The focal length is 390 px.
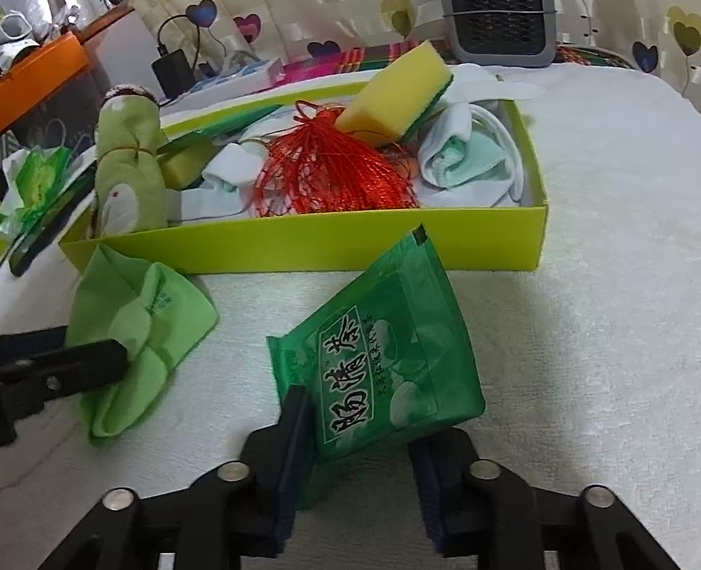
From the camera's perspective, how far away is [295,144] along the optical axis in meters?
0.185

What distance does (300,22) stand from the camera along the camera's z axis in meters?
0.455

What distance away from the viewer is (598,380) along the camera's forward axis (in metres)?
0.112

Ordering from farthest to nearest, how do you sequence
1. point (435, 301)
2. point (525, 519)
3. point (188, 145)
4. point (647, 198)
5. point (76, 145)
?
point (76, 145)
point (188, 145)
point (647, 198)
point (435, 301)
point (525, 519)

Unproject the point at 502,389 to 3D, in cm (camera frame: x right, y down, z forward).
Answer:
(5.1, 3.5, 12.0)

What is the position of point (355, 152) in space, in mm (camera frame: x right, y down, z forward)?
(2, -57, 160)

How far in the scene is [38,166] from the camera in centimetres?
38.0

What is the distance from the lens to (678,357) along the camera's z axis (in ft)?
0.348

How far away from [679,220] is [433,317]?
17.1 centimetres

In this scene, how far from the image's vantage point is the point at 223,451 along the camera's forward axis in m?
0.128

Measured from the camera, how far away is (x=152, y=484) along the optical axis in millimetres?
122

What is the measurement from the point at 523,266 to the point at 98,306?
210 millimetres

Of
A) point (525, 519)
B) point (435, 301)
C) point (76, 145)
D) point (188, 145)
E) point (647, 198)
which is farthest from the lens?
point (76, 145)

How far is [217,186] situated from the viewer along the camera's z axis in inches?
8.46

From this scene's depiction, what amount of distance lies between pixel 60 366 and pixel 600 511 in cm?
16.9

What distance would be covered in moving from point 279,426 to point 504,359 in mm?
80

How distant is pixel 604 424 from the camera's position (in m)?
0.101

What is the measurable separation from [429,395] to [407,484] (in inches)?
1.73

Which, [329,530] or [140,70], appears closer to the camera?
[329,530]

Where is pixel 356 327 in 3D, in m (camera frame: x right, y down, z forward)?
(0.002, 0.012, 0.109)

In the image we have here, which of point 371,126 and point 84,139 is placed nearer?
point 371,126

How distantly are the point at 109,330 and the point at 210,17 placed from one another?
49.1 cm

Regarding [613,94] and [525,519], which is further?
[613,94]
